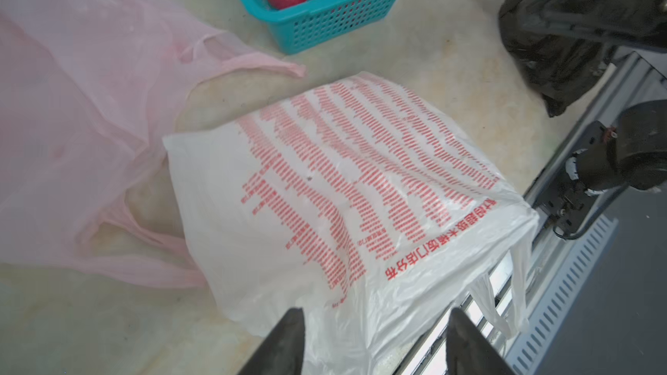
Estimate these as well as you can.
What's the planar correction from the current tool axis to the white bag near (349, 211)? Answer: To line the gripper up with the white bag near (349, 211) in its own frame, it should move 1.2 cm to the left and 3.1 cm down.
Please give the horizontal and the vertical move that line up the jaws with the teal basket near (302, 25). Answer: Correction is 8.3 cm to the left and 8.7 cm up.
